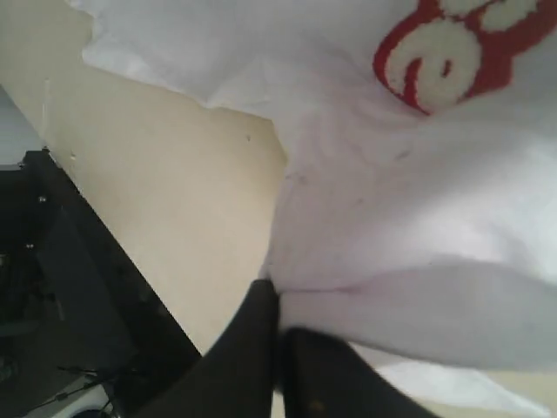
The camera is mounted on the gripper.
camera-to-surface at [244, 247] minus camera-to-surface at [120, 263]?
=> About -0.169 m
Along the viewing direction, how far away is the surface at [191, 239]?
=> About 0.367 m
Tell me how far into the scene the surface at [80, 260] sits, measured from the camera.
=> About 0.501 m
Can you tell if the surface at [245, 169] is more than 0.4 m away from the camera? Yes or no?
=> No
